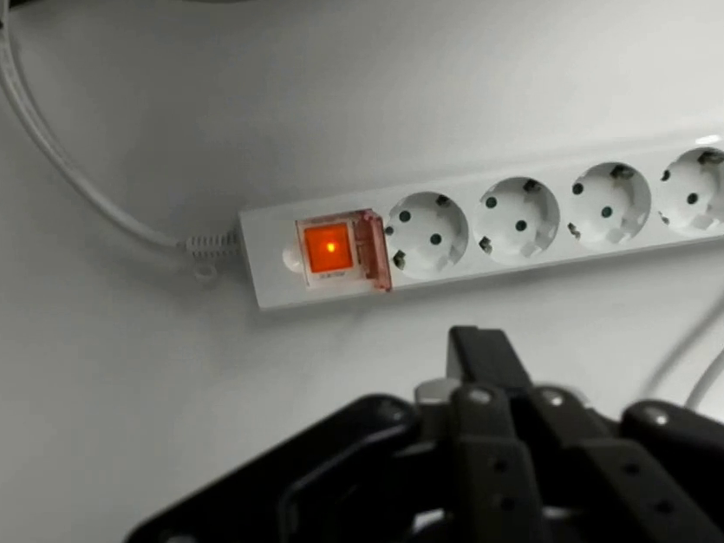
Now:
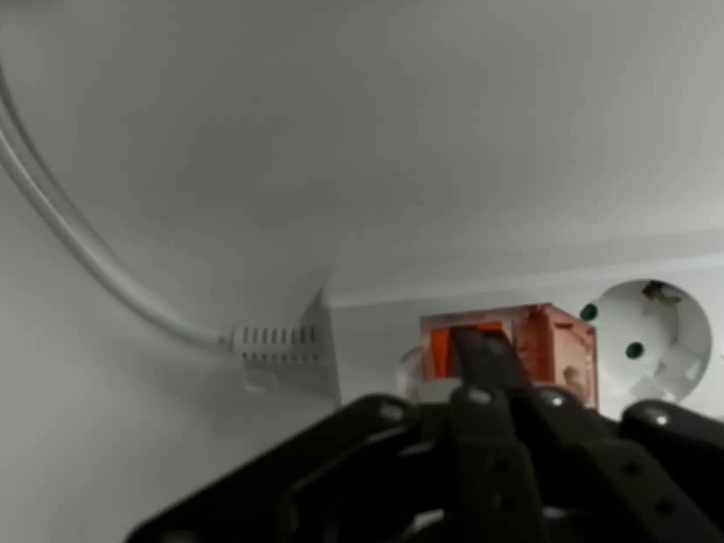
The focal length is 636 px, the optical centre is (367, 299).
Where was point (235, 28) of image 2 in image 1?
[173, 44]
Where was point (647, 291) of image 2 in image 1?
[439, 202]
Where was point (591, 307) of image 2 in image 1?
[406, 213]
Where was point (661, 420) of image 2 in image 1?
on the gripper
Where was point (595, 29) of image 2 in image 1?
[401, 36]
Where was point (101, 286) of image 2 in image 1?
[98, 215]
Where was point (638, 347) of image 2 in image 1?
[437, 236]
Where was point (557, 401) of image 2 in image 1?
on the gripper
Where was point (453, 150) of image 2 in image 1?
[318, 117]
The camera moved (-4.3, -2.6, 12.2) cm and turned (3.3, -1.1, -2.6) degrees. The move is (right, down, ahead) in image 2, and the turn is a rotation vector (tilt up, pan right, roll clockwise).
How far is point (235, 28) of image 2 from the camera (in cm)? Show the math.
In image 1: (173, 44)
Lens distortion: small
Without the rotation = (173, 44) rotated by (-3.3, 1.1, 2.6) degrees = (201, 79)
Parallax in y = 79 - 28 = 51 px
Pixels from centre = 79 - 299 = -220 px
Depth = (focal length · move down - pixels from centre · move ahead) / parallax = (636 · (-2.6) - (-220) · 12.2) / 51 = (-1653.6 - (-2684)) / 51 = 1030.4 / 51 = 20.2 cm
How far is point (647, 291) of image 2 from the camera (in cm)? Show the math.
In image 1: (439, 202)
Lens distortion: small
Without the rotation = (439, 202) rotated by (-3.3, 1.1, 2.6) degrees = (454, 243)
Parallax in x = 454 - 647 = -193 px
Pixels from centre = 454 - 367 = 87 px
Depth = (focal length · move right - pixels from centre · move ahead) / parallax = (636 · (-4.3) - 87 · 12.2) / (-193) = (-2734.8 - 1061.4) / (-193) = -3796.2 / (-193) = 19.7 cm
